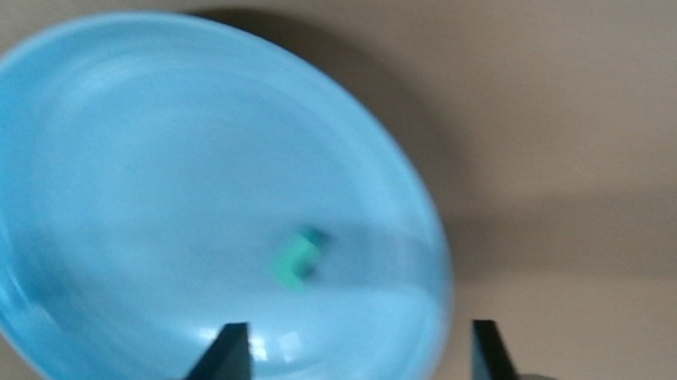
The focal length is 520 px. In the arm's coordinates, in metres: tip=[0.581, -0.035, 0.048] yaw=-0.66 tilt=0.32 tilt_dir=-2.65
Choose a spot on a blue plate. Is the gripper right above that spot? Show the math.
Blue plate: at (157, 159)
Where the gripper would land: (383, 262)
Error right in the image ≈ -0.090 m
Error up in the image ≈ 0.041 m
Image right, in the arm's axes = (cos(yaw), sin(yaw)) = (cos(-0.66), sin(-0.66)) = (0.790, -0.613)
Image up, in the arm's axes = (-sin(yaw), cos(yaw)) = (0.613, 0.790)
Move = error right · image right + error up · image up = -0.090 · (0.790, -0.613) + 0.041 · (0.613, 0.790) = (-0.046, 0.088) m
Target = tip + move = (0.581, -0.035) + (-0.046, 0.088) = (0.535, 0.053) m
Length of the move = √((-0.046)² + 0.088²) = 0.099 m
Lined up (within 0.02 m)? 0.099 ≥ 0.02, so no
